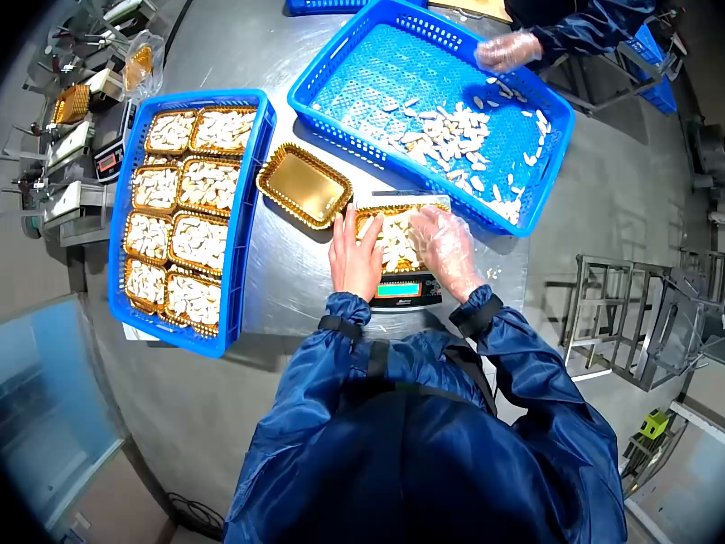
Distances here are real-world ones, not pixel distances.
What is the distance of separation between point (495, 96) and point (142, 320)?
3.585ft

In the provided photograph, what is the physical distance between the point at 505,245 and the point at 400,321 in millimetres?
316

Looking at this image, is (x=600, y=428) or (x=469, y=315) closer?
(x=600, y=428)

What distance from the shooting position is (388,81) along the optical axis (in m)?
0.552

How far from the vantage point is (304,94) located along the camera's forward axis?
1.661ft

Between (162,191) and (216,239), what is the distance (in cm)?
21.5

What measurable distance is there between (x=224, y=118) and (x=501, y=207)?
0.685 m

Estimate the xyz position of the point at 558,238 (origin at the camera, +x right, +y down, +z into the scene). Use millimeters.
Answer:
(1163, -205, 1353)

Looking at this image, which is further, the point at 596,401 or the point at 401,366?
the point at 596,401

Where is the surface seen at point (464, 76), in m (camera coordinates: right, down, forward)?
(0.250, -0.499, 0.545)

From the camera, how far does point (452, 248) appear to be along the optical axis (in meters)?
0.408

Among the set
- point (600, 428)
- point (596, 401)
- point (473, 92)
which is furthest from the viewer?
point (596, 401)

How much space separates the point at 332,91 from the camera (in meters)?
0.552

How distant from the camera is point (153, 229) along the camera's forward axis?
55.5cm

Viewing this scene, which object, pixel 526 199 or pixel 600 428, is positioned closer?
pixel 600 428

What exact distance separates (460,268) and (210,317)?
0.550m

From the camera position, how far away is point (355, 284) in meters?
0.437

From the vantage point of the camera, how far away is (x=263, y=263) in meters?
0.615

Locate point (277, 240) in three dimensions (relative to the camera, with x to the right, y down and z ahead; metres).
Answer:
(-0.191, -0.071, 0.605)

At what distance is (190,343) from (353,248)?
48.0 centimetres

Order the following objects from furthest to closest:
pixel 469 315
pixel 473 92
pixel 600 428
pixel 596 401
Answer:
pixel 596 401 > pixel 473 92 > pixel 469 315 > pixel 600 428

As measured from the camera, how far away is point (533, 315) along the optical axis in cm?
138.6

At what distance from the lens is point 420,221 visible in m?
0.458
